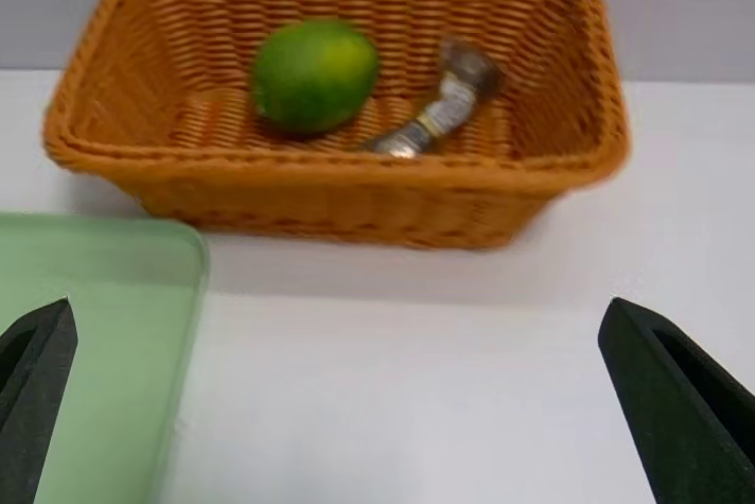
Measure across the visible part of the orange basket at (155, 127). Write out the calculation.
Real span ≈ 29.4 cm
Edges: (50, 106), (622, 106)
Span in pixels = 622 - 50 = 572 px
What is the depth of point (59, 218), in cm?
43.1
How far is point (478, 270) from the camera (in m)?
0.400
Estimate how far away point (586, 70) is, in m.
0.359
